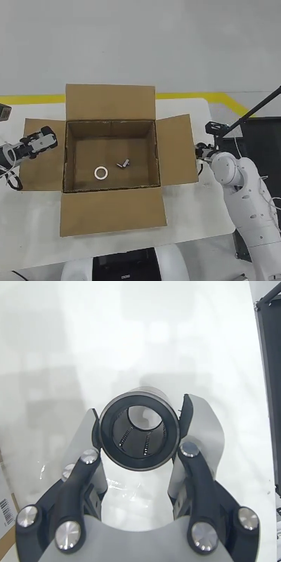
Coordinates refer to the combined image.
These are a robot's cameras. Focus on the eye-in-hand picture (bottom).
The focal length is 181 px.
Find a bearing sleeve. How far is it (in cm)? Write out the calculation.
Position in the image: (136, 449)
Edge pixels: (121, 395), (157, 467)
Apparent size = √((157 − 121)² + (467 − 395)²) = 80 px
Real size ≈ 5.1 cm
Distance from the camera = focal length × real size ÷ apparent size = 181 × 5.1 ÷ 80 = 11.5 cm
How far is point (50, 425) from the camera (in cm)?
20.8
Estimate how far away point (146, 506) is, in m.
0.214
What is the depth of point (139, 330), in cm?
17.6
